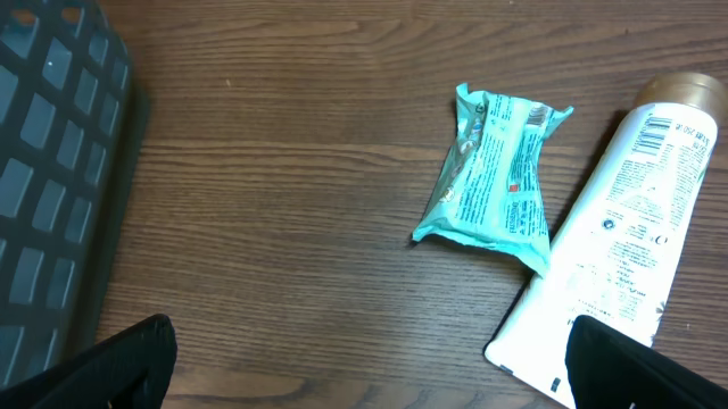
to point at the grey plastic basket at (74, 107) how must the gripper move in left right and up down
Go 0.162 m to the left and 0.032 m up.
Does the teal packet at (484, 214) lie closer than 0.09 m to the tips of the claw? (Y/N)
N
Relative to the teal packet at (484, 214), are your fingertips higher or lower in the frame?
In the frame, the fingertips appear lower than the teal packet at (484, 214).
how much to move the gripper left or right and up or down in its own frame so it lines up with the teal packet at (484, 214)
The sideways and vertical offset from the gripper's axis to the teal packet at (484, 214) is 0.070 m to the right and 0.028 m down.
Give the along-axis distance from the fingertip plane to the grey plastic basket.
About 0.136 m along the axis.
